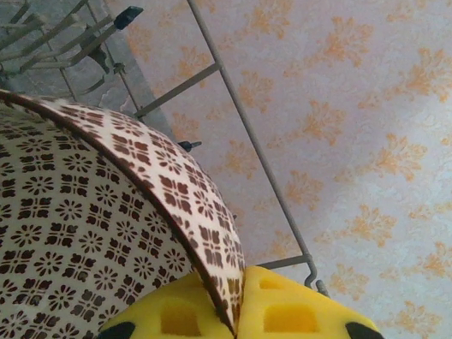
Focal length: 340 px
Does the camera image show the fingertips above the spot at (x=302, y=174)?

No.

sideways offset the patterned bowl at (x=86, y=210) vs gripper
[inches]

The TCP must translate sideways to align with the patterned bowl at (x=86, y=210), by 2.2 in to the left.

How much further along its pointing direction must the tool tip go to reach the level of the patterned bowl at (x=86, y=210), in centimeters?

Along the tool axis, the patterned bowl at (x=86, y=210) sits beyond the tool tip by 3.4 cm.

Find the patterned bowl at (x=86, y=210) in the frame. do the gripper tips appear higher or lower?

The gripper tips are lower in the frame.

